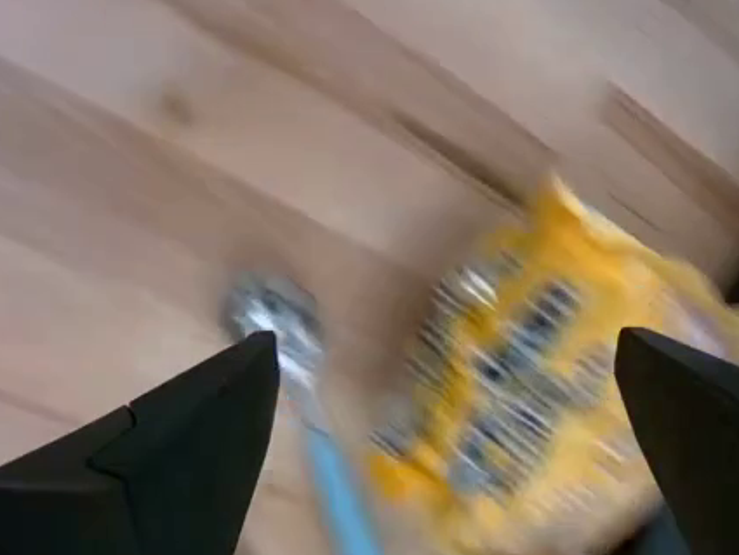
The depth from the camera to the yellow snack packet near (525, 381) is 16.3 centimeters.
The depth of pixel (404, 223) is 18.7 centimeters.
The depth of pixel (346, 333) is 19.7 centimeters.
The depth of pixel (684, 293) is 17.7 centimeters.
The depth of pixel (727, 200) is 21.0 centimeters.
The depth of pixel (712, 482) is 8.3 centimeters.
